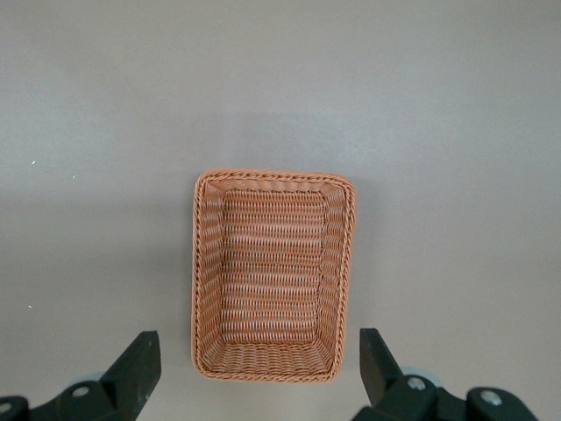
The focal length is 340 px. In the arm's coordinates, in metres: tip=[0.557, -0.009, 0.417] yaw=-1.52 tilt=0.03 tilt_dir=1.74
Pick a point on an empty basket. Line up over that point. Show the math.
Empty basket: at (272, 275)
Spot straight below the gripper: (280, 219)
Offset right in the picture ≈ -0.015 m
Offset up in the picture ≈ -0.097 m
Picture right, in the arm's axes = (cos(yaw), sin(yaw)) = (cos(-1.52), sin(-1.52)) = (0.051, -0.999)
Picture up, in the arm's axes = (-sin(yaw), cos(yaw)) = (0.999, 0.051)
Move = offset right · picture right + offset up · picture up = -0.015 · (0.051, -0.999) + (-0.097) · (0.999, 0.051) = (-0.098, 0.010) m
Target = tip + move = (0.557, -0.009) + (-0.098, 0.010) = (0.459, 0.001) m
Distance to move = √((-0.098)² + 0.010²) = 0.099 m
Lined up before the move (within 0.02 m)? 0.099 ≥ 0.02, so no
